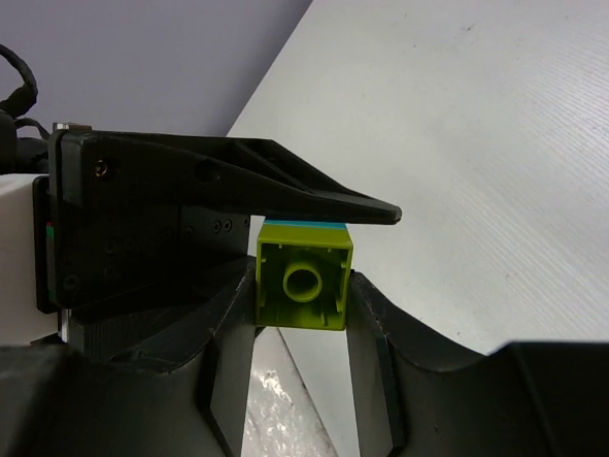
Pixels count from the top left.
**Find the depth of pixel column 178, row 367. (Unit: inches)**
Around 2.4 in.

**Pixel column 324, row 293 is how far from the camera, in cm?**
Depth: 14.5 cm.

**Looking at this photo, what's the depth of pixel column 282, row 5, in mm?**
I'd estimate 657 mm.

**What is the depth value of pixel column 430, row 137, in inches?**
Pixel column 430, row 137 sits about 17.1 in away.

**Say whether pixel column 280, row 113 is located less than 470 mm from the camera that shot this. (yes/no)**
No.

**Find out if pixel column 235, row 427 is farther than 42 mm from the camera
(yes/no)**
Yes.

